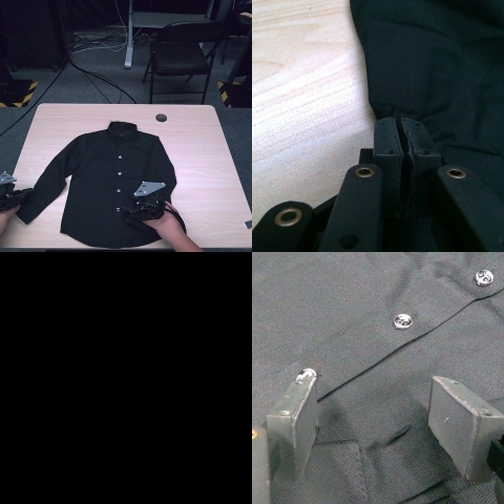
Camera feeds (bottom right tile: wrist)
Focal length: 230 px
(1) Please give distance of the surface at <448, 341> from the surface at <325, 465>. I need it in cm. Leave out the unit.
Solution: 9.1
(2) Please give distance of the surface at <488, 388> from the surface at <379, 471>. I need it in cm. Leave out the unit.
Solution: 6.6
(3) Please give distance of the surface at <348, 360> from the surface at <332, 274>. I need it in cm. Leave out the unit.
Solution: 7.8
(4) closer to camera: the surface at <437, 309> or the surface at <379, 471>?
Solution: surface at <379, 471>
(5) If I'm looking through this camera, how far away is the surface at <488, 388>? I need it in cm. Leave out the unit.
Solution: 11.6
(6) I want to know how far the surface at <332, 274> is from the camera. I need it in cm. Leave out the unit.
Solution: 16.3
